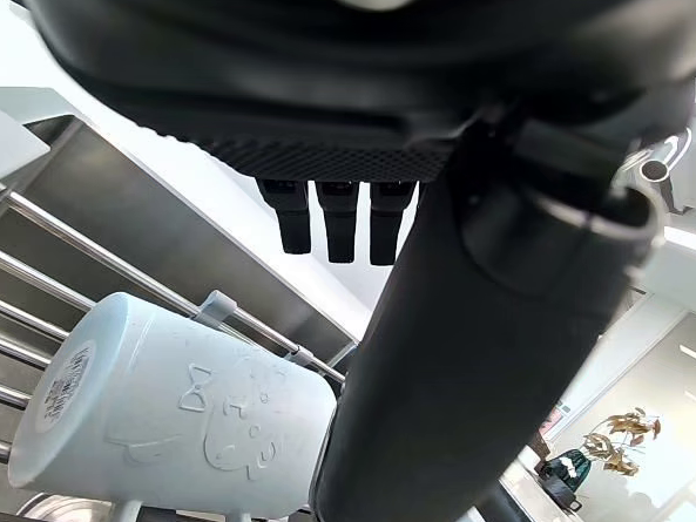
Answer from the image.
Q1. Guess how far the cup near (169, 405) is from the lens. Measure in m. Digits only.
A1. 0.129

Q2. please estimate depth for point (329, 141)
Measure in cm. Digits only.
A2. 5.9

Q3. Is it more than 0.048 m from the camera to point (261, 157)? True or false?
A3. True.

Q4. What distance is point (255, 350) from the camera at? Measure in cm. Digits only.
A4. 17.2

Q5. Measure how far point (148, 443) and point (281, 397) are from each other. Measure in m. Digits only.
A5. 0.056

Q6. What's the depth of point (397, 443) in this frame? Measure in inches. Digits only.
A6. 2.4

